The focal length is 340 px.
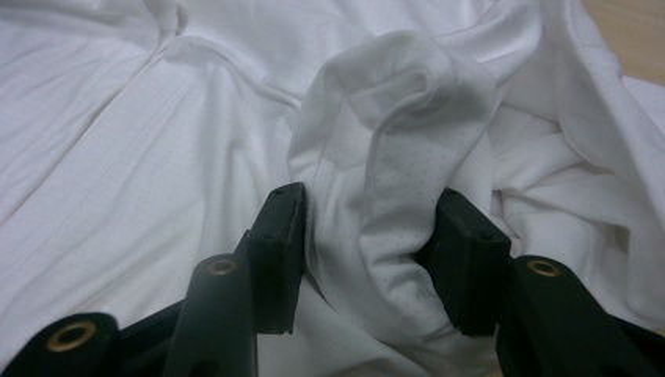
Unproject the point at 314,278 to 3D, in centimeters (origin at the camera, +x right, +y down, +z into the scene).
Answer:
(-0.5, 2.8, 10.4)

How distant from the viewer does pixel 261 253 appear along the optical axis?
0.073 m

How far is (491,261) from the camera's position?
7.1cm

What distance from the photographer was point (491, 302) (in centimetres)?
7.4

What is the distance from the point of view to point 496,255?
0.233 feet

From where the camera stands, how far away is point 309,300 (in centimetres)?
10.2

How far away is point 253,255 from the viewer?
7.3cm

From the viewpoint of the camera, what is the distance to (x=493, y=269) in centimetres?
7.2

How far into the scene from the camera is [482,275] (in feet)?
0.237
